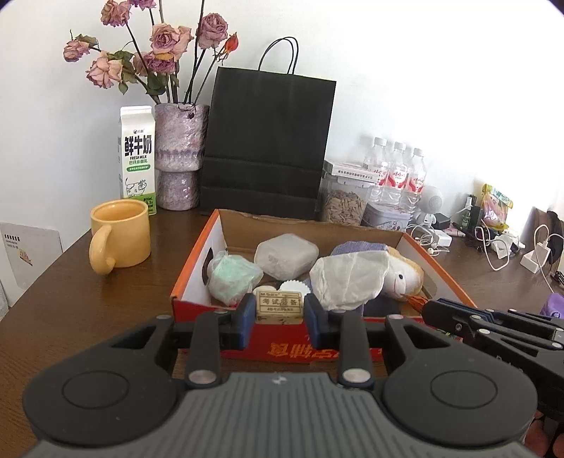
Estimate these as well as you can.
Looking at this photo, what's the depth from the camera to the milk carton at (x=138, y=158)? Approx. 45.7 cm
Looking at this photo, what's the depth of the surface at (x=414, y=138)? Approx. 64.0 cm
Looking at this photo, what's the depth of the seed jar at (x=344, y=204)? Approx. 57.8 cm
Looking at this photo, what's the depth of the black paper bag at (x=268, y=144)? Approx. 52.5 cm
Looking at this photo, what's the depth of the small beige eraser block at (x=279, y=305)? Approx. 14.0 cm
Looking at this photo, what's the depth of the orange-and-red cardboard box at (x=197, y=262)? Approx. 27.3 cm
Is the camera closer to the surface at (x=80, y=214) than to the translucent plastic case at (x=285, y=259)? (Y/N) N
